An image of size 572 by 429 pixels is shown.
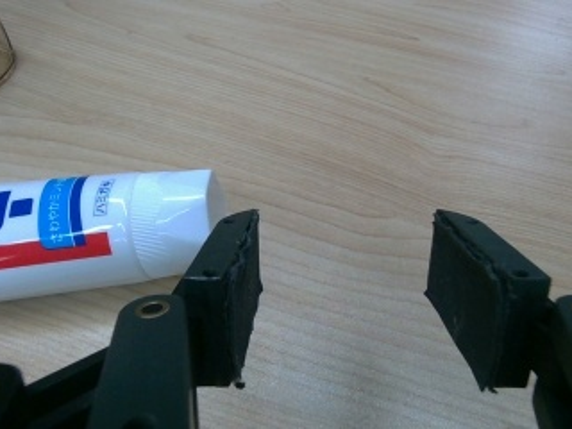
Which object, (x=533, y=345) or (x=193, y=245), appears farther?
(x=193, y=245)

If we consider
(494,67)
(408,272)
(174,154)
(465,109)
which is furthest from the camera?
(494,67)

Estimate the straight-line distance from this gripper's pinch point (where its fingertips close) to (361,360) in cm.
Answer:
5.6

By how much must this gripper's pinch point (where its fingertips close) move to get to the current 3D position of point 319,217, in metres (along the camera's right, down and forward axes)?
(-0.001, -0.005, 0.063)

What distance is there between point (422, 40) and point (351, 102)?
0.09 m

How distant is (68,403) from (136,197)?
77 millimetres

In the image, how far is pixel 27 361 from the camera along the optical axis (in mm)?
139

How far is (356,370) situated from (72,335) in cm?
10.3

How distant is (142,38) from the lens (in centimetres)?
24.9

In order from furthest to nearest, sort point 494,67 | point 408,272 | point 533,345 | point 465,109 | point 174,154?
point 494,67 > point 465,109 > point 174,154 > point 408,272 > point 533,345

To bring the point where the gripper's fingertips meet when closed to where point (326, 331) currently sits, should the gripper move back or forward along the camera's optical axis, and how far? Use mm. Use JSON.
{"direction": "forward", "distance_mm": 34}

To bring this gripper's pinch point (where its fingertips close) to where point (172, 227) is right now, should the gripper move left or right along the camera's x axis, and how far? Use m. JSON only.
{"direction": "left", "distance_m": 0.053}

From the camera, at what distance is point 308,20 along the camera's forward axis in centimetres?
26.6

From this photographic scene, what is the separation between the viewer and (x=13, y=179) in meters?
0.18

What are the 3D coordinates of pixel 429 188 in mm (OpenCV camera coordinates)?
(70, -13, 185)

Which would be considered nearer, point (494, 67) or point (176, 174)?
point (176, 174)

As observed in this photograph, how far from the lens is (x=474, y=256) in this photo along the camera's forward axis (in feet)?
0.26

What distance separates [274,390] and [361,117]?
0.15 m

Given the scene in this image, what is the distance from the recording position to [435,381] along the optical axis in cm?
13.5

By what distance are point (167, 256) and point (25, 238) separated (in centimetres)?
4.5

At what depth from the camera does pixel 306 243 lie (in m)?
0.17

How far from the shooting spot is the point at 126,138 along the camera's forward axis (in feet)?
0.65

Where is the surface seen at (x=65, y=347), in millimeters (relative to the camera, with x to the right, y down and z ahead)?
(-77, 47, 141)

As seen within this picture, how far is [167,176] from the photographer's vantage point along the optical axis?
0.455ft

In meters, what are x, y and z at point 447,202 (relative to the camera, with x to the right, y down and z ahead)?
(0.077, -0.006, 0.181)

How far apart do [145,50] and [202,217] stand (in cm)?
16.0

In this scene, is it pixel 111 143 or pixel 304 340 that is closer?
pixel 304 340
